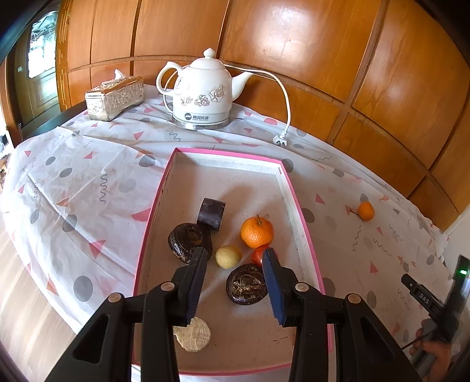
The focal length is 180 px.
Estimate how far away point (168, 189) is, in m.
0.244
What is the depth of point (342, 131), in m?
0.404
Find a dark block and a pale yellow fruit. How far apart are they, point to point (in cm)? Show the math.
Dark block: pixel (211, 212), depth: about 19.5 cm
Pale yellow fruit: pixel (227, 257), depth: about 17.7 cm
Gap across the image: about 4.9 cm
Depth gap = 19.5 - 17.7 = 1.8 cm
Straight-line distance = sqrt(gap across the image^2 + depth gap^2) = sqrt(4.9^2 + 1.8^2) = 5.2 cm
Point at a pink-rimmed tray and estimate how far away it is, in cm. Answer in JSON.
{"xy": [305, 231], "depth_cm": 21.1}
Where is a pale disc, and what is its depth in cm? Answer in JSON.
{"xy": [193, 335], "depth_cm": 11.7}
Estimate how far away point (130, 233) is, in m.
0.191
